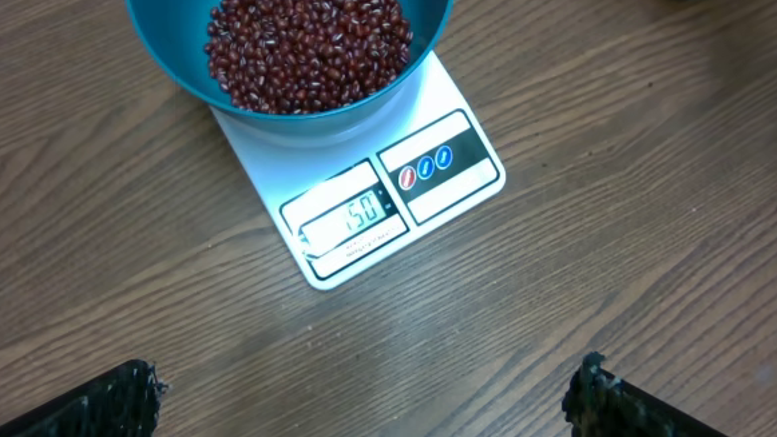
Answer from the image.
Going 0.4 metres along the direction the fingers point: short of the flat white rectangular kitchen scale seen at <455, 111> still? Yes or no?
no
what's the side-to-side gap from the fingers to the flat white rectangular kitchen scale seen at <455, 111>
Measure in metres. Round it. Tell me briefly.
Probably 0.06 metres to the right.
